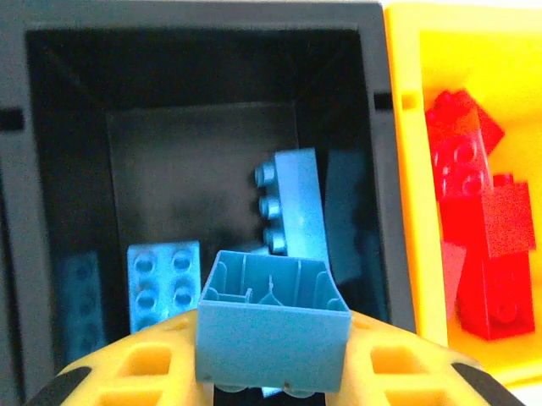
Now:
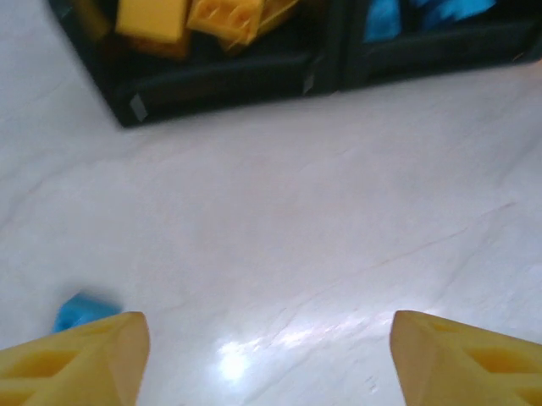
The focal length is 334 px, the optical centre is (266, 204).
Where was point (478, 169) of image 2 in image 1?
out of view
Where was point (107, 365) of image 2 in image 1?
on the gripper
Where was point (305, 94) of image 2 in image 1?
out of view
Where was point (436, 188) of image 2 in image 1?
out of view
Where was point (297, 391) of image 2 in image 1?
out of view
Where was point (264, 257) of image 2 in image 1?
out of view
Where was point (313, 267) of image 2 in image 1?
out of view
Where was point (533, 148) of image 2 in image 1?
out of view
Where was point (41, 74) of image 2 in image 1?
out of view
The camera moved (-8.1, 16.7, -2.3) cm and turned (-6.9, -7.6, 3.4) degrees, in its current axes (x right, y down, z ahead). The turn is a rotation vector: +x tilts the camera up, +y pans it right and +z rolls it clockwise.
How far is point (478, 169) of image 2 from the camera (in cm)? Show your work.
In image 1: out of view, so can't triangulate
Depth by eye ≈ 22.3 cm
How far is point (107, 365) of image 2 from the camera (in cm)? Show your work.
In image 1: it moves with the camera, so can't triangulate
Depth by eye ≈ 7.1 cm
